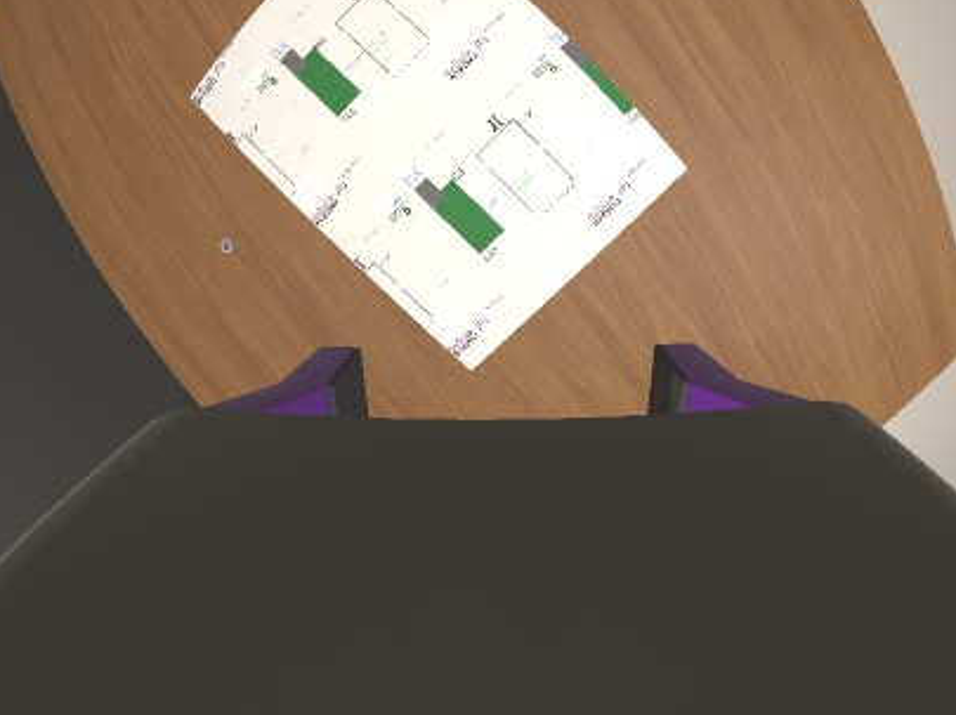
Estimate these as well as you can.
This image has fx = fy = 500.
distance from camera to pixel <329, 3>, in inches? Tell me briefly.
Maybe 11.2in.
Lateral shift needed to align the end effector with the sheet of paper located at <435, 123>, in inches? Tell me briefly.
For the sheet of paper: 1.8in to the left.
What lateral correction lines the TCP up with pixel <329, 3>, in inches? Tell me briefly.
4.7in to the left to line up with pixel <329, 3>.
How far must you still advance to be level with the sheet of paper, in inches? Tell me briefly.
8.5in from the fingertips.
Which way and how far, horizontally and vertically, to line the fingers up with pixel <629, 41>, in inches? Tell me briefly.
Roughly 3.2in to the right and 5.6in up.
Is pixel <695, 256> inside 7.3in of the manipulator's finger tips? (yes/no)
no
